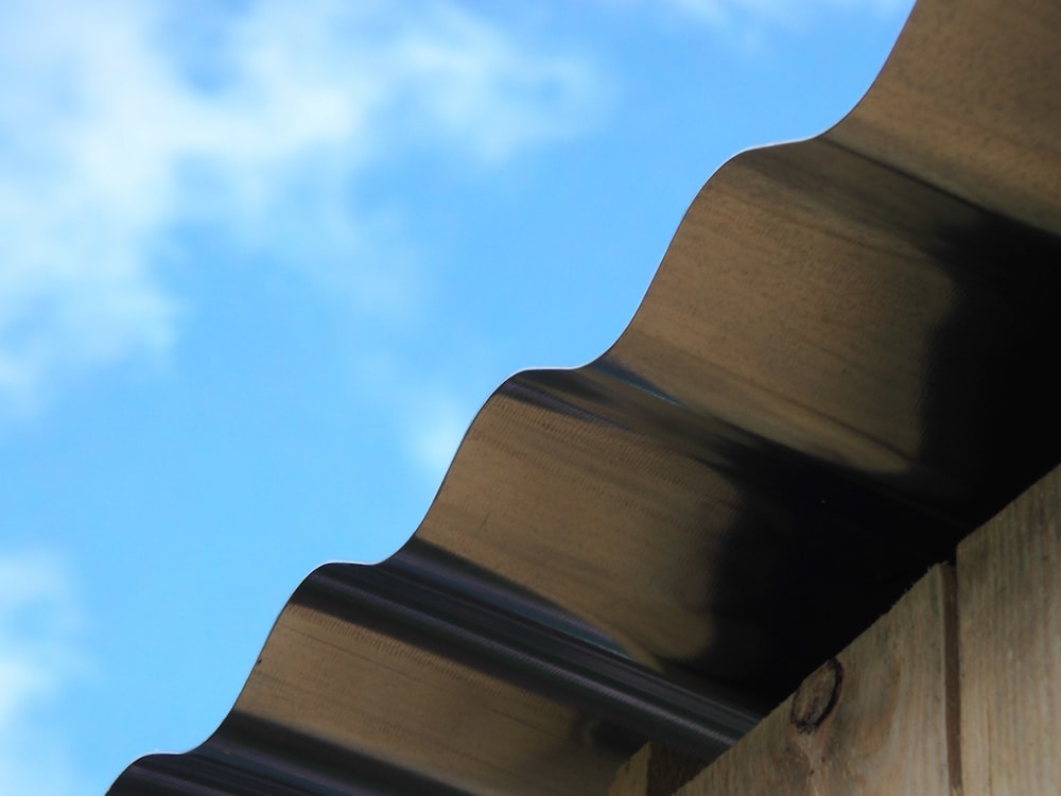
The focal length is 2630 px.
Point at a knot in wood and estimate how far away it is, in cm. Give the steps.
Location: (817, 696)
Opposite edges: (798, 729), (837, 660)
Size in pixels = √((837 − 798)² + (729 − 660)²) = 79 px
Actual size ≈ 2.5 cm
Distance = focal length × actual size ÷ size in pixels = 2630 × 2.5 ÷ 79 = 83.2 cm
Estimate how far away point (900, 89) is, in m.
0.69
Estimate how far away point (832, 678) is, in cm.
82.5
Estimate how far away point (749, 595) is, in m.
0.86
